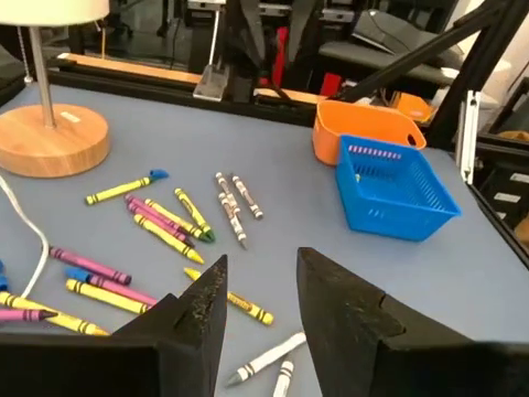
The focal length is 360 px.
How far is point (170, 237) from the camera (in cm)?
35.9
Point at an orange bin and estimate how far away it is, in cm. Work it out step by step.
Position in the image: (368, 121)
Endpoints: (313, 132), (421, 132)
Span in the image = 421 - 313 = 108 px
Actual span ≈ 16.6 cm
Distance from the camera = focal length × actual span / span in the image = 360 × 16.6 / 108 = 55.3 cm
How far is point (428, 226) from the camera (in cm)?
39.2
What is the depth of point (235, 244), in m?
0.374
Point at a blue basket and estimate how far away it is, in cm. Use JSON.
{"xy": [410, 214], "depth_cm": 38.3}
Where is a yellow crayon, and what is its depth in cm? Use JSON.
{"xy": [11, 301], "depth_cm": 27.2}
